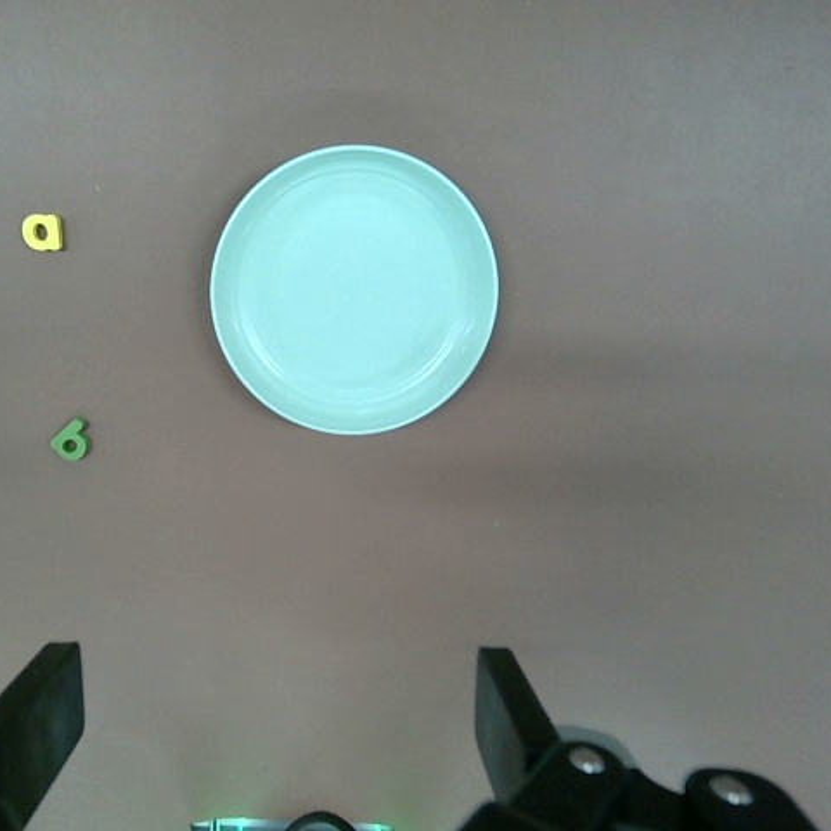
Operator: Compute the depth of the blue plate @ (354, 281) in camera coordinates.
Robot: 478 mm
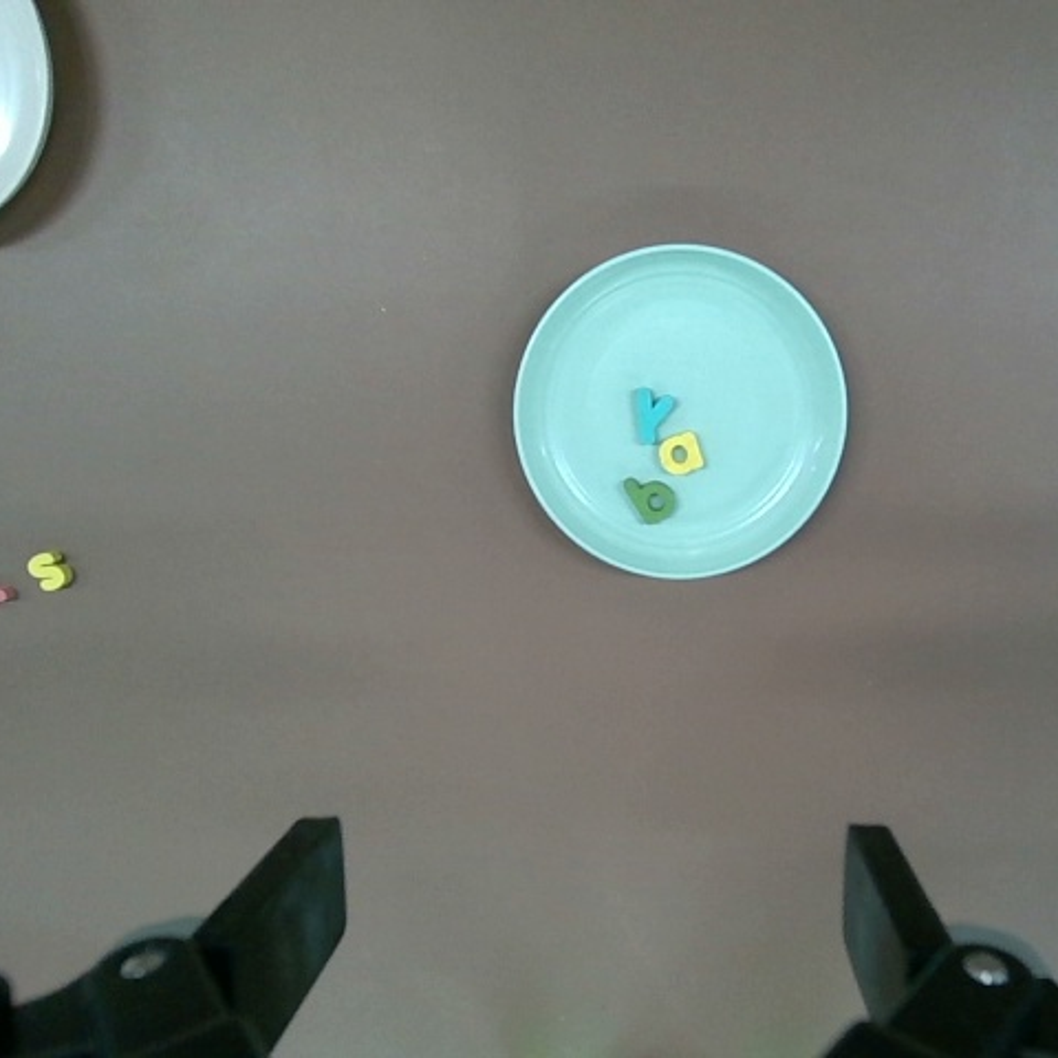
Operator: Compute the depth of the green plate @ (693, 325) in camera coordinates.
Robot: 514 mm
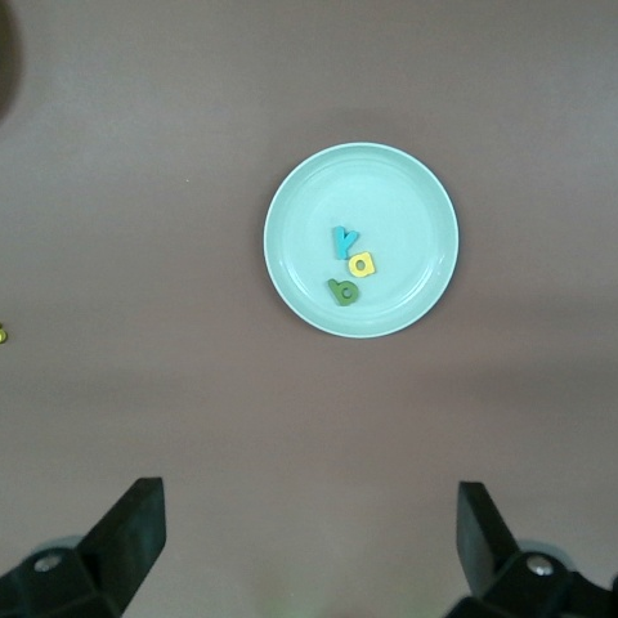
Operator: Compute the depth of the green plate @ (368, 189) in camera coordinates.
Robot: 514 mm
